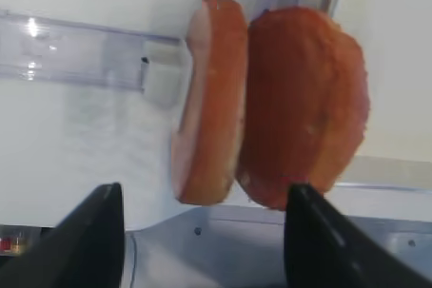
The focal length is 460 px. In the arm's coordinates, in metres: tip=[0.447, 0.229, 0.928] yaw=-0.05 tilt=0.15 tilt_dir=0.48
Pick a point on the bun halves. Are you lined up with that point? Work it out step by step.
Bun halves: at (268, 111)
Where the gripper would land: (175, 95)
Offset right in the picture: about 0.042 m
Offset up in the picture: about -0.009 m
Picture right, in the arm's axes = (cos(yaw), sin(yaw)) = (cos(-0.05), sin(-0.05)) = (0.999, -0.050)
Picture up, in the arm's axes = (-sin(yaw), cos(yaw)) = (0.050, 0.999)
Move = offset right * picture right + offset up * picture up = 0.042 * (0.999, -0.050) + (-0.009) * (0.050, 0.999) = (0.042, -0.011) m
Target = tip + move = (0.447, 0.229) + (0.042, -0.011) = (0.489, 0.218) m
Distance to move = sqrt(0.042^2 + (-0.011)^2) = 0.043 m
Lined up (within 0.02 m)? 0.043 >= 0.02, so no
